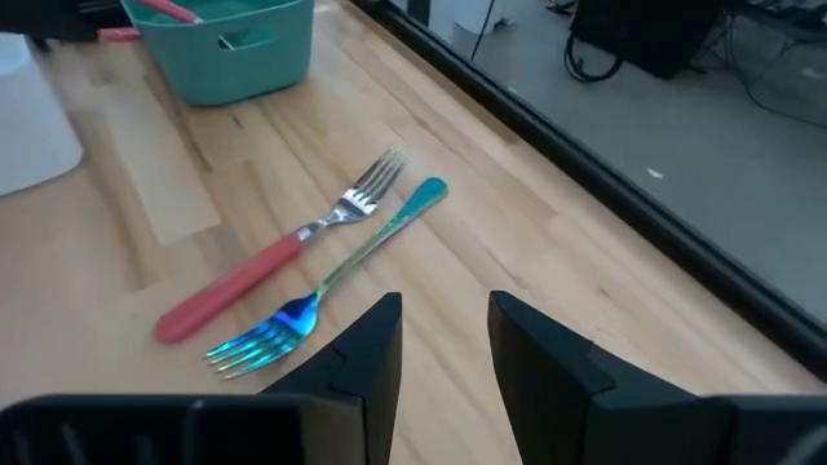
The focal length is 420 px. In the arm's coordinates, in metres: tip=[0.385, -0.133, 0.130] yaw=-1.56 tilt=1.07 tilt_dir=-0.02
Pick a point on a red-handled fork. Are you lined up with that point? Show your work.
Red-handled fork: at (188, 317)
Going straight down, the gripper lands at: (413, 446)
Offset right in the picture ≈ -0.131 m
Offset up in the picture ≈ 0.062 m
Picture right, in the arm's axes = (cos(yaw), sin(yaw)) = (cos(-1.56), sin(-1.56)) = (0.011, -1.000)
Picture up, in the arm's axes = (-sin(yaw), cos(yaw)) = (1.000, 0.011)
Move = offset right × picture right + offset up × picture up = -0.131 × (0.011, -1.000) + 0.062 × (1.000, 0.011) = (0.061, 0.132) m
New position = tip + move = (0.385, -0.133) + (0.061, 0.132) = (0.446, -0.001) m
Distance to move = √(0.061² + 0.132²) = 0.145 m
Lined up (within 0.02 m)? 0.145 ≥ 0.02, so no
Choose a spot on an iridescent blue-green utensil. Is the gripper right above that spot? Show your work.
Iridescent blue-green utensil: at (251, 350)
Going straight down, the gripper lands at: (413, 446)
Offset right in the picture ≈ -0.092 m
Offset up in the picture ≈ 0.046 m
Picture right, in the arm's axes = (cos(yaw), sin(yaw)) = (cos(-1.56), sin(-1.56)) = (0.011, -1.000)
Picture up, in the arm's axes = (-sin(yaw), cos(yaw)) = (1.000, 0.011)
Move = offset right × picture right + offset up × picture up = -0.092 × (0.011, -1.000) + 0.046 × (1.000, 0.011) = (0.045, 0.093) m
New position = tip + move = (0.385, -0.133) + (0.045, 0.093) = (0.430, -0.040) m
Distance to move = √(0.045² + 0.093²) = 0.103 m
Lined up (within 0.02 m)? 0.103 ≥ 0.02, so no
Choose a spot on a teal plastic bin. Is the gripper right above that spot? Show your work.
Teal plastic bin: at (216, 72)
Going straight down, the gripper lands at: (413, 446)
Offset right in the picture ≈ -0.165 m
Offset up in the picture ≈ 0.263 m
Picture right, in the arm's axes = (cos(yaw), sin(yaw)) = (cos(-1.56), sin(-1.56)) = (0.011, -1.000)
Picture up, in the arm's axes = (-sin(yaw), cos(yaw)) = (1.000, 0.011)
Move = offset right × picture right + offset up × picture up = -0.165 × (0.011, -1.000) + 0.263 × (1.000, 0.011) = (0.261, 0.168) m
New position = tip + move = (0.385, -0.133) + (0.261, 0.168) = (0.646, 0.035) m
Distance to move = √(0.261² + 0.168²) = 0.310 m
Lined up (within 0.02 m)? 0.310 ≥ 0.02, so no
